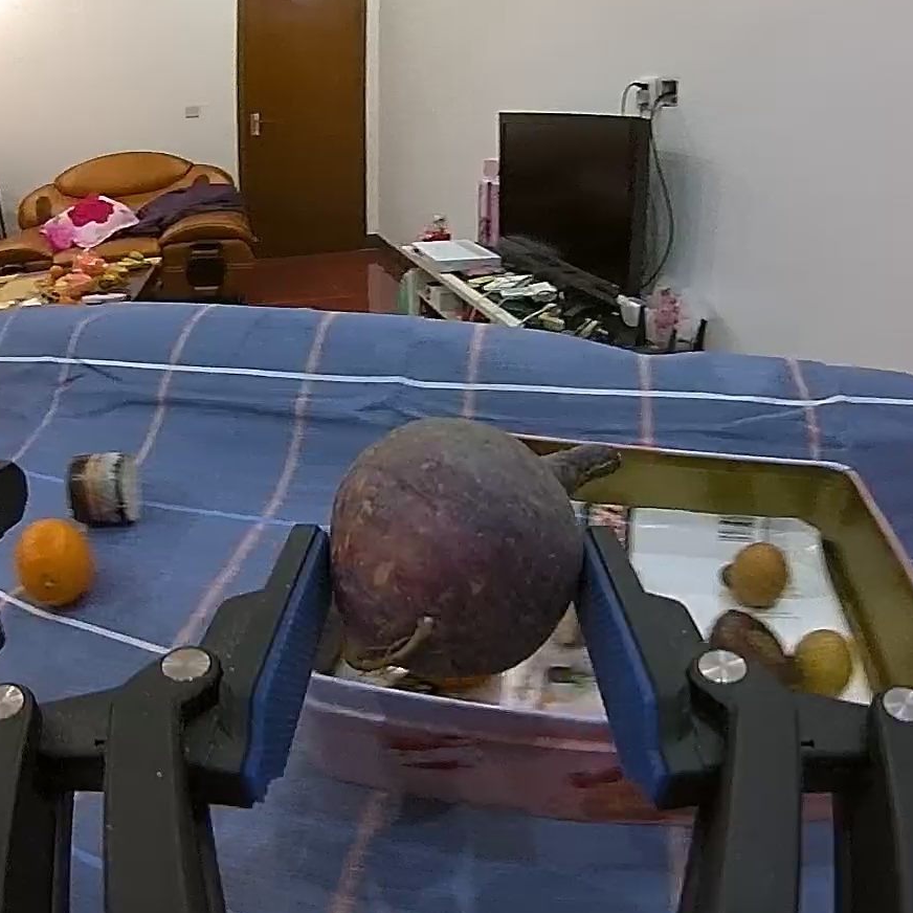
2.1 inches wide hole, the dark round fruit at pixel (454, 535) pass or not Yep
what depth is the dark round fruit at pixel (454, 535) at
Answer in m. 0.097 meters, roughly.
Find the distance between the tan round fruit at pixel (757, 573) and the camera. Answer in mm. It's roughly 229 millimeters from the lens.
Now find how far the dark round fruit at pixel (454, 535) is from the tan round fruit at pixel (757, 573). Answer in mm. About 189 millimeters.
